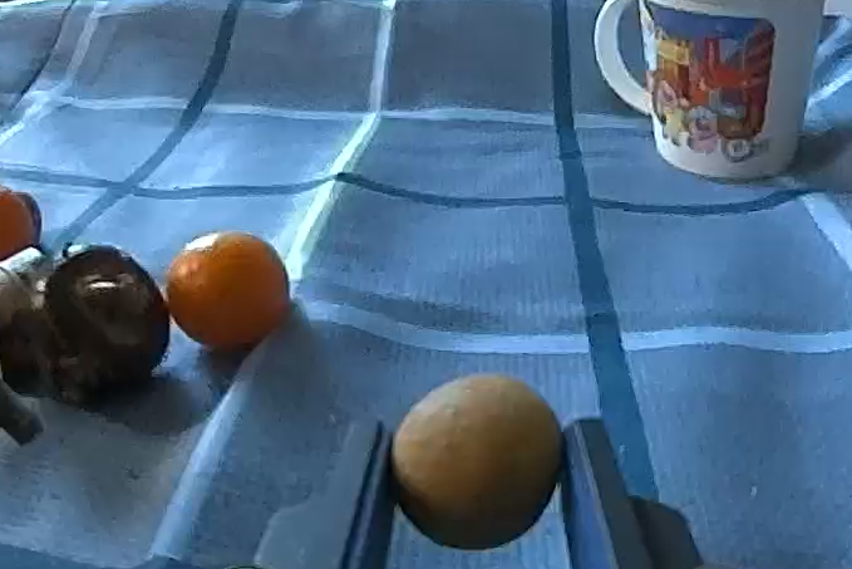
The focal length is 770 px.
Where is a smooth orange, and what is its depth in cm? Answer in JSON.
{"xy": [225, 285], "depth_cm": 21.2}
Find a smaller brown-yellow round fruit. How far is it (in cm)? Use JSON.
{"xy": [482, 444], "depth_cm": 10.8}
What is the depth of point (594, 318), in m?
0.24
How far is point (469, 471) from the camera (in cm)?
10.6
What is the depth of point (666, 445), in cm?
18.7
